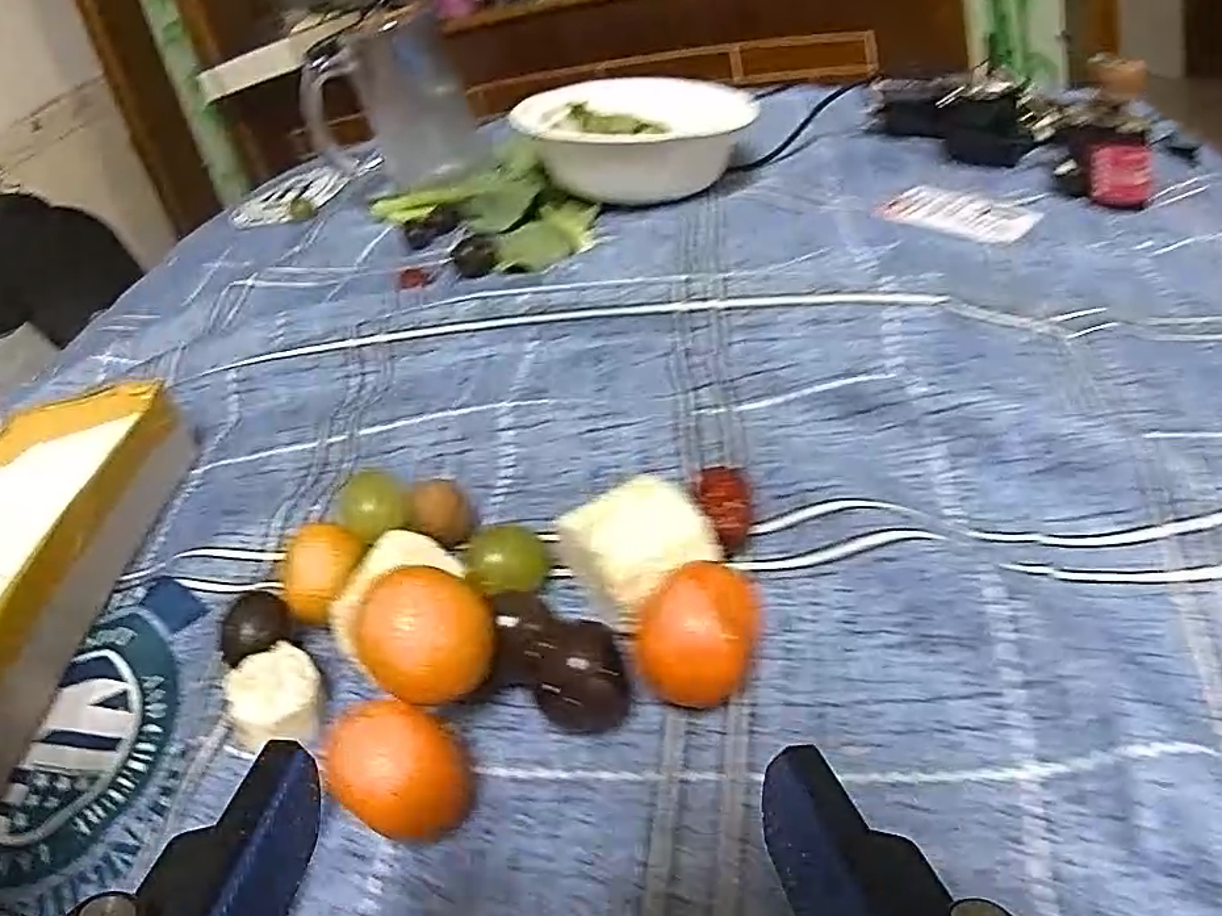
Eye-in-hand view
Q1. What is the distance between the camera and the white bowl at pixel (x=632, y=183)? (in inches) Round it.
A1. 17 in

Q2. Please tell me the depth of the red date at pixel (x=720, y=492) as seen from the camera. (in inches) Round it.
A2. 9 in

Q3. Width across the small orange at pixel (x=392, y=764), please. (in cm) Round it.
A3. 4 cm

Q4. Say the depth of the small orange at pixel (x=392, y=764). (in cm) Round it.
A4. 18 cm

